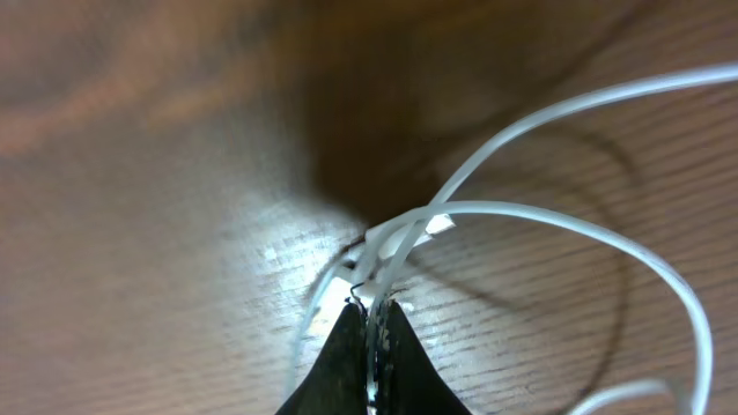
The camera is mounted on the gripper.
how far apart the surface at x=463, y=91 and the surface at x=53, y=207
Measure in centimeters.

12.7

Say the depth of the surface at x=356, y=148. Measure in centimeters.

10.5

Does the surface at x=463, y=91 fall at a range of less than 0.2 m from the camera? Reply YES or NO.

YES.

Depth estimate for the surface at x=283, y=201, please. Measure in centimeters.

11.1

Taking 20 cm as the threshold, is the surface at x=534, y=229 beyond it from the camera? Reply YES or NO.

NO.

